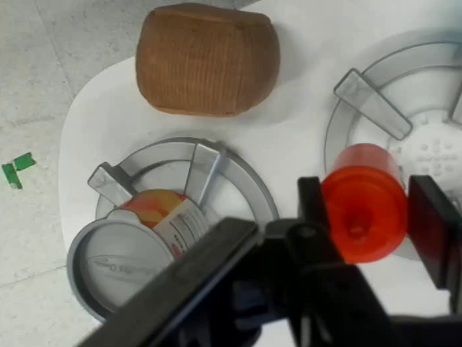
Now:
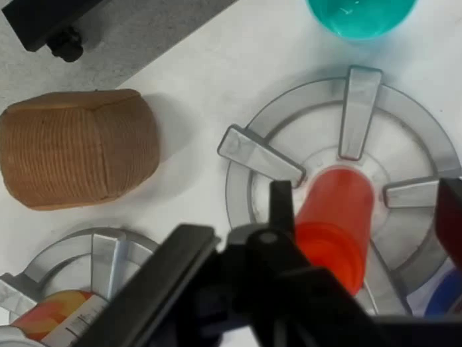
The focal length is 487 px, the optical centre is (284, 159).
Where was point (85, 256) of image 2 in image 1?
[180, 162]
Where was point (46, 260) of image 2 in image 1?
[141, 158]
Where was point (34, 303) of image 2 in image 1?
[129, 194]
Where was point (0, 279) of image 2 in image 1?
[101, 167]
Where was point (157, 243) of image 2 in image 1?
[248, 164]
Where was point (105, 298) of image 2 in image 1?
[196, 205]
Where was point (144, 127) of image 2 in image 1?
[273, 53]
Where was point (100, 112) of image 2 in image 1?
[247, 31]
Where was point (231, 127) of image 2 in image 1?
[352, 71]
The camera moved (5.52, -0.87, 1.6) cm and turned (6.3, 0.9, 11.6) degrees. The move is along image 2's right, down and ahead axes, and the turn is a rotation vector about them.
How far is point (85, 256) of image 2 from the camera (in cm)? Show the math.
Match in image 1: (180, 162)
Lens distortion: small
Corrected for the turn = (180, 162) rotated by (-6.3, -0.9, -11.6) degrees = (179, 238)
Parallax in x = 179 - 85 = 94 px
Pixels from centre = 179 - 284 = -105 px
Depth = (focal length × move right - pixels from centre × move ahead) / parallax = (487 × 5.52 - (-105) × 1.6) / 94 = (2688.24 - (-168)) / 94 = 2856.24 / 94 = 30.4 cm
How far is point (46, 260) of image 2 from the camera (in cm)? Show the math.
Match in image 1: (141, 158)
Lens distortion: small
Corrected for the turn = (141, 158) rotated by (-6.3, -0.9, -11.6) degrees = (140, 242)
Parallax in x = 140 - 46 = 94 px
Pixels from centre = 140 - 284 = -144 px
Depth = (focal length × move right - pixels from centre × move ahead) / parallax = (487 × 5.52 - (-144) × 1.6) / 94 = (2688.24 - (-230.4)) / 94 = 2918.64 / 94 = 31.0 cm
